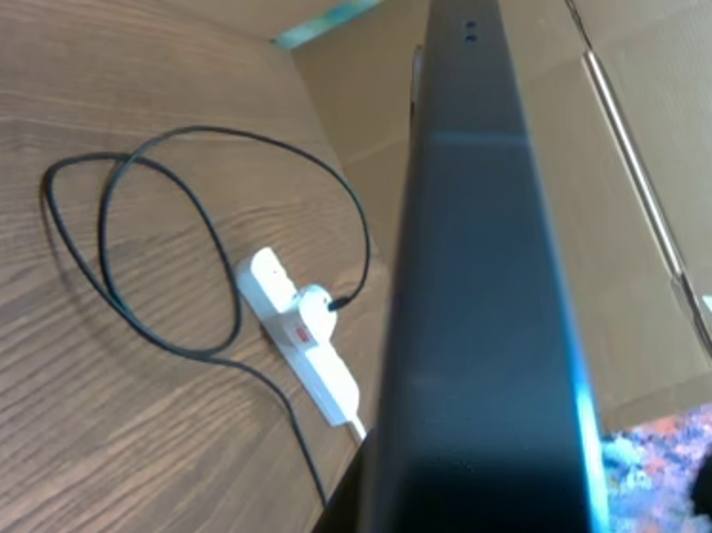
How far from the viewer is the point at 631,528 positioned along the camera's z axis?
3.426ft

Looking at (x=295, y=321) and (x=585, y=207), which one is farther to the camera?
(x=585, y=207)

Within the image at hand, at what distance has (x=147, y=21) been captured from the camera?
0.66 m

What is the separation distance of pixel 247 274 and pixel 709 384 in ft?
2.58

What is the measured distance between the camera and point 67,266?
436 mm

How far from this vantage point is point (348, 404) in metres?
0.68

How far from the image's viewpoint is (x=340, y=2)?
0.94m

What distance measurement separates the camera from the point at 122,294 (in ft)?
1.55

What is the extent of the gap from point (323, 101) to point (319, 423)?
0.60 meters

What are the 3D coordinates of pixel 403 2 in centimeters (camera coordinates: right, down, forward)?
(7.8, -42.9, 98.1)

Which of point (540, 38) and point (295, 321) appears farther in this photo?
point (540, 38)

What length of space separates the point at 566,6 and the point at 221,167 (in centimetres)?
59.6

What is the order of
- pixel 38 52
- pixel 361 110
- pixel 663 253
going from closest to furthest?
1. pixel 38 52
2. pixel 663 253
3. pixel 361 110

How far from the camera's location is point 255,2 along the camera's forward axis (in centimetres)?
80.7

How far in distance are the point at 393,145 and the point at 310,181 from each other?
0.20m

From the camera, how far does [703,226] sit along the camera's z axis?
0.91m

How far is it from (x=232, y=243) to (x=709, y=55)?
748 millimetres

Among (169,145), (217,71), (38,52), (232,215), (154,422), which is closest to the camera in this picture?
(154,422)

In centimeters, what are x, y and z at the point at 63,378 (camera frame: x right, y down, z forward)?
(-17.9, 6.9, 40.0)

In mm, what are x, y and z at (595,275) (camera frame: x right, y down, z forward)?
(391, 16, 976)

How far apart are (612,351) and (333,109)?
62.1 centimetres

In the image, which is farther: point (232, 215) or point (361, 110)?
point (361, 110)

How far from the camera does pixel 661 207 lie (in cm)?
92.6
